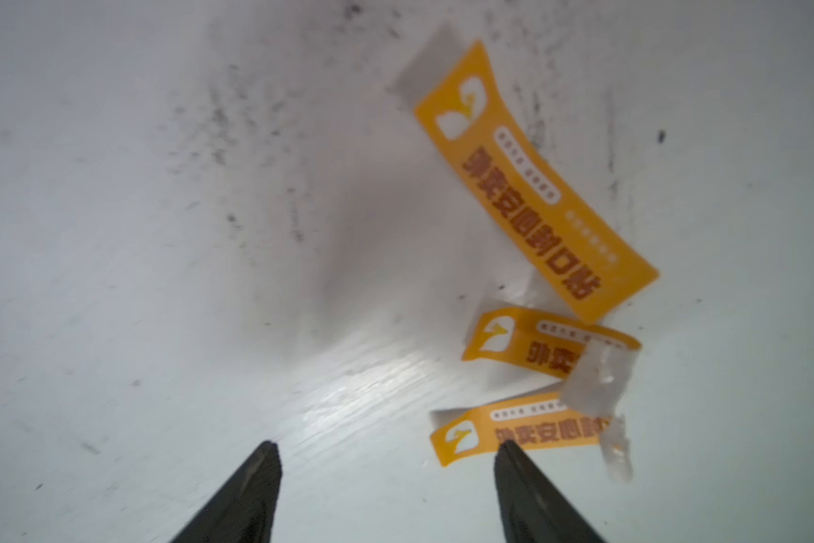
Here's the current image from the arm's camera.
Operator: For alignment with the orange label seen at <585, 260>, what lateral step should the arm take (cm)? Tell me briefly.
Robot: Approximately 5.2 cm to the right.
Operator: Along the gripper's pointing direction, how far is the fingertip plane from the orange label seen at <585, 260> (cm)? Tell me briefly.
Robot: Still 1.5 cm.
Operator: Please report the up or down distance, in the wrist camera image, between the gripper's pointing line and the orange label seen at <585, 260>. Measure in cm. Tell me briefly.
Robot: That's 5.4 cm up, gripper frame.
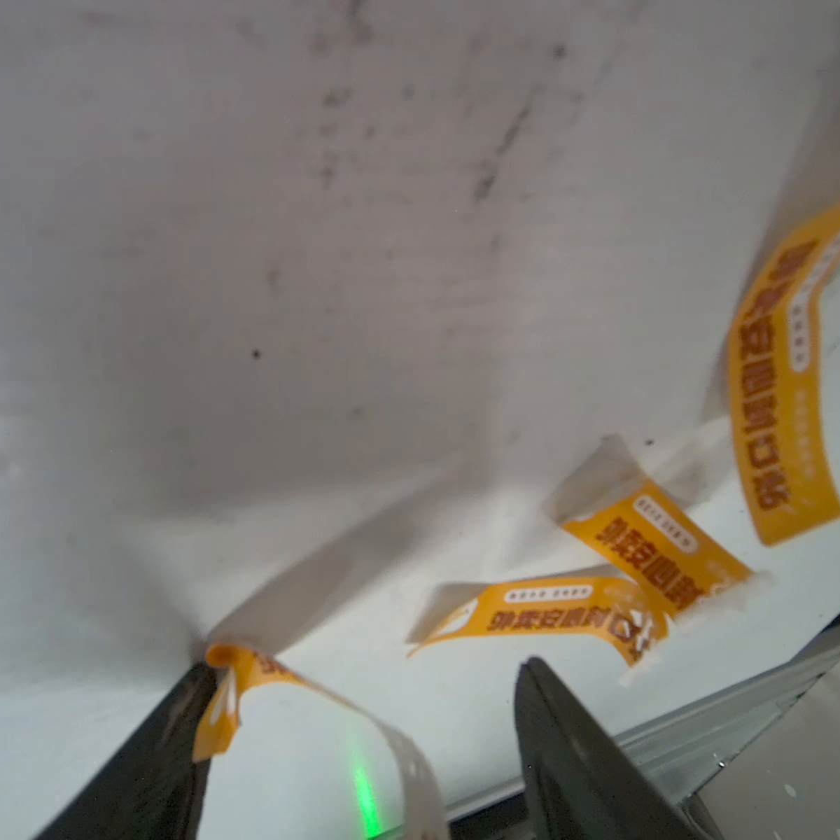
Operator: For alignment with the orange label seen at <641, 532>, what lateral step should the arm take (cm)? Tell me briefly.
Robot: Approximately 6.6 cm to the right.
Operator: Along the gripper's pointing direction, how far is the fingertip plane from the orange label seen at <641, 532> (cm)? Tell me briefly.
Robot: Still 2.8 cm.
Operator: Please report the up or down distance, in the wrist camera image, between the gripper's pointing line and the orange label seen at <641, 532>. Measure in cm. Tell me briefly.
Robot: That's 1.3 cm up, gripper frame.
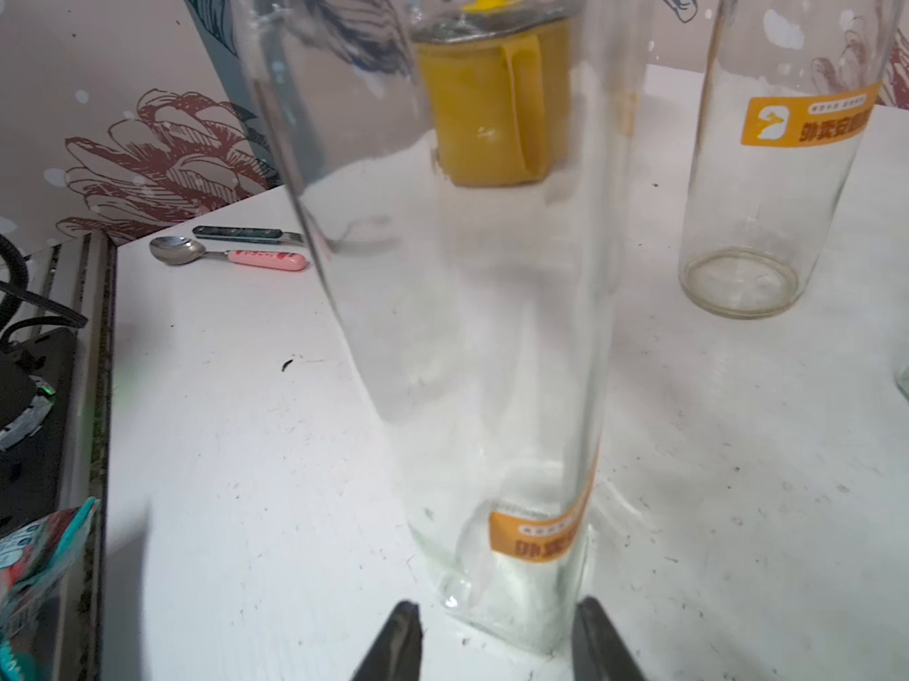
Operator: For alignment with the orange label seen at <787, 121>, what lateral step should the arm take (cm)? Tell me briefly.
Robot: Approximately 12.6 cm to the right.
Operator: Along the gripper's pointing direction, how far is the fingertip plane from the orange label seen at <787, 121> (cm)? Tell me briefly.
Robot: Still 16.2 cm.
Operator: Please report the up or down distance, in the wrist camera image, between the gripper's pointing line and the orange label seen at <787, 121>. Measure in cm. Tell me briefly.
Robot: That's 8.6 cm up, gripper frame.
